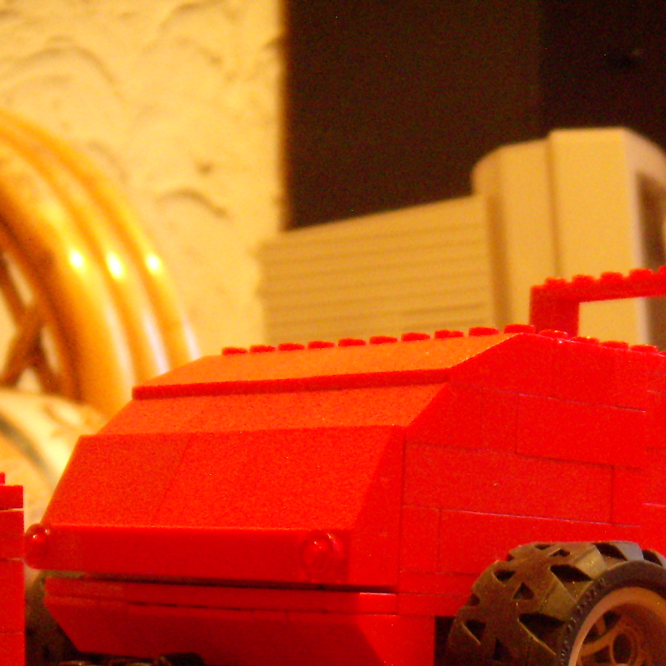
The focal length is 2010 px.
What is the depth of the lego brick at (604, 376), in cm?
33.6
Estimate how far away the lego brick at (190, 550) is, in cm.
32.2
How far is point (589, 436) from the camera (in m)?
0.33
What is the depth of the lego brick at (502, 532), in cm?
32.5
